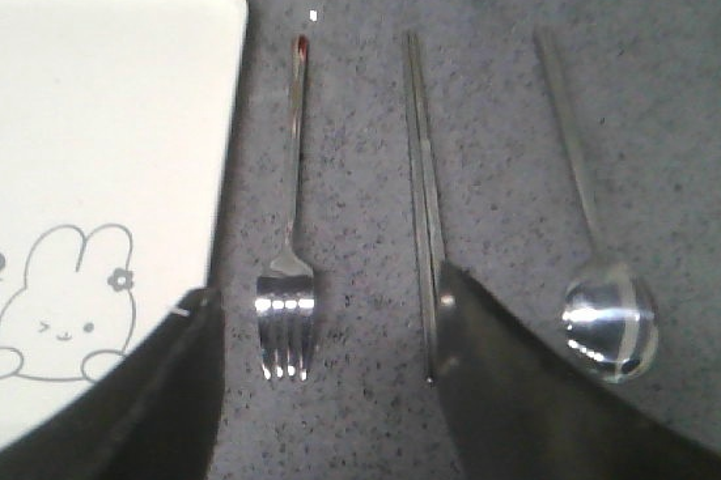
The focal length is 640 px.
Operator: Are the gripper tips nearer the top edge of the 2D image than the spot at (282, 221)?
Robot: no
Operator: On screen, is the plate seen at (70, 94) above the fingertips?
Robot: yes
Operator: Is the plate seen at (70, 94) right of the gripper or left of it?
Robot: left
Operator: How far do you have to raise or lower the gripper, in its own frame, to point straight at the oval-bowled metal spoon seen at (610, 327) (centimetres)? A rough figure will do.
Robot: 9 down
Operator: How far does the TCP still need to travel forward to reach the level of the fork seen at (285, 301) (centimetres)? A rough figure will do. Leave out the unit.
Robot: 14
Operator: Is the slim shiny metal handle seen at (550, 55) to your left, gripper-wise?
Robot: no
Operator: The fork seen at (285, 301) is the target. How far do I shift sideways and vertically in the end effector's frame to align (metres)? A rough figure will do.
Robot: 0.02 left / 0.08 down
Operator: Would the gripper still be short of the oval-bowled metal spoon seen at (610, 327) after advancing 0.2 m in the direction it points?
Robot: no
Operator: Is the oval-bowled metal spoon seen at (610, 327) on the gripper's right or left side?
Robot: right
